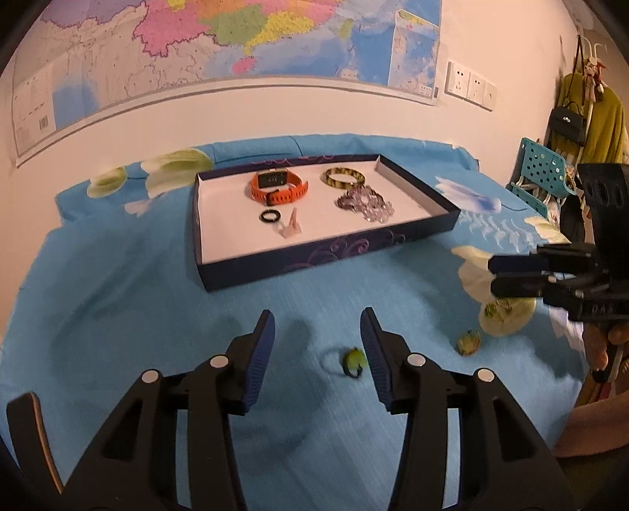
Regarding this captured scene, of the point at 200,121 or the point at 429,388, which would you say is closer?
the point at 429,388

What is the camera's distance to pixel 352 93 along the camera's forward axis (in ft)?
1.23

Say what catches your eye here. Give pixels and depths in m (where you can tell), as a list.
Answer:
- dark blue tray [326,251]: 0.204 m
- teal chair [543,169]
- tortoiseshell bangle [344,177]
- blue flowered cloth [118,314]: 0.146 m
- black ring [270,216]
- purple bead bracelet [366,203]

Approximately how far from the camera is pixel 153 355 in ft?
0.43

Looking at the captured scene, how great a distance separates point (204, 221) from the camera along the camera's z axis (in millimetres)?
247

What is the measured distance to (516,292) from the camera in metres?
0.13

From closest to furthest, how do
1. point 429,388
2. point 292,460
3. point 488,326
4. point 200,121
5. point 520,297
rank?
point 429,388 < point 292,460 < point 520,297 < point 488,326 < point 200,121

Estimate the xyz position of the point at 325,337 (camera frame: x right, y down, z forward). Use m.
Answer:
(0.006, 0.059, 0.162)

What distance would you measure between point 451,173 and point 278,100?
0.39m

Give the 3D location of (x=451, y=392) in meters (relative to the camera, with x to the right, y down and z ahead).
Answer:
(0.045, 0.047, 0.062)

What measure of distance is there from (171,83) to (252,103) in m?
0.14

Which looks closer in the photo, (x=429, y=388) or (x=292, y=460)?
(x=429, y=388)

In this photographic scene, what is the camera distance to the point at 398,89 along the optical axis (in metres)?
0.39

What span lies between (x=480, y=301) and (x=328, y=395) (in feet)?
0.56

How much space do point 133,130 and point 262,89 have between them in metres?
0.22

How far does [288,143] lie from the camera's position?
1.243ft

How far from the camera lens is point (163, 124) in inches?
11.31

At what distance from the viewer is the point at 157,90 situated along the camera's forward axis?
0.25m
